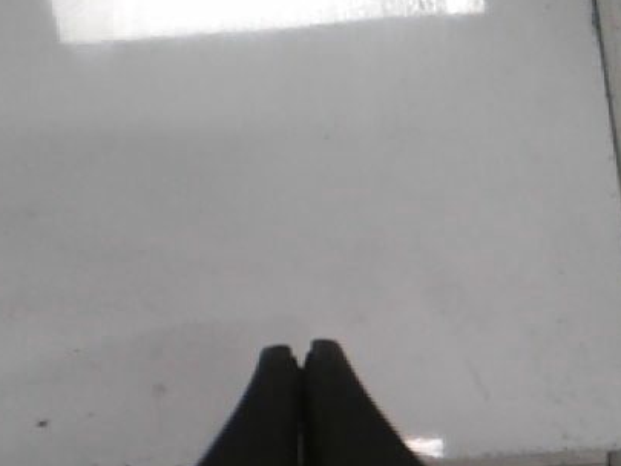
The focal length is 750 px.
Operator: Depth of the spot at (223, 417) from the viewer? Reply in plain English.
Robot: The distance between the lens and the spot at (223, 417) is 154 mm.
Operator: Find the depth of the spot at (258, 0). Reply in plain English.
Robot: The spot at (258, 0) sits 174 mm from the camera.
Operator: Please compute the straight-line distance between the spot at (6, 63) and the spot at (223, 417). Reply in plain English.
Robot: The 3D distance between the spot at (6, 63) and the spot at (223, 417) comes to 92 mm.
Operator: Please report the distance between the lens and the spot at (353, 74). Reply in plain English.
Robot: From the lens, the spot at (353, 74) is about 171 mm away.
Operator: What distance is there between the spot at (353, 74) and the spot at (620, 428)? Reply in plain English.
Robot: Taking depth into account, the spot at (353, 74) and the spot at (620, 428) are 93 mm apart.
Operator: how far away is the spot at (620, 428) from the camera in this shot
Reply in plain English.
Robot: The depth of the spot at (620, 428) is 158 mm.
